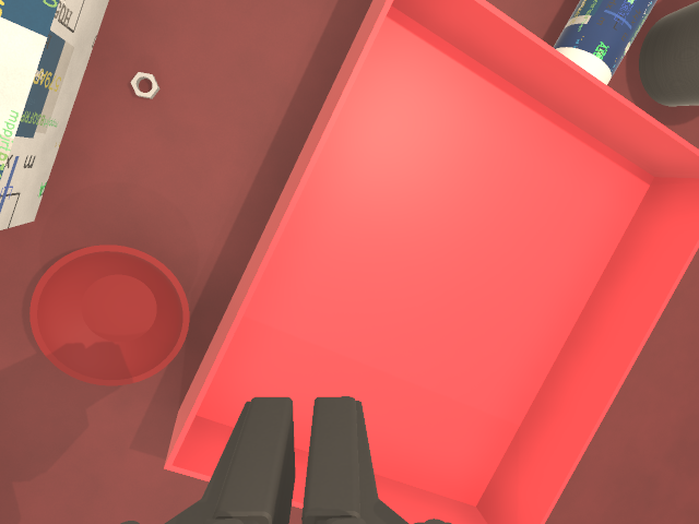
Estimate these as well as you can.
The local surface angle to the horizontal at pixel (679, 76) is 86°.
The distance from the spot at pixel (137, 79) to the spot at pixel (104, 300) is 0.133 m.
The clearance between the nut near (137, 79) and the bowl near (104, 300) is 0.087 m.
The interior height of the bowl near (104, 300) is 0.018 m.
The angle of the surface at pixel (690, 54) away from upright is 4°.
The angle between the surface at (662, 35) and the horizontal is 85°.
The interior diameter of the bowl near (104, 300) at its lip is 0.078 m.
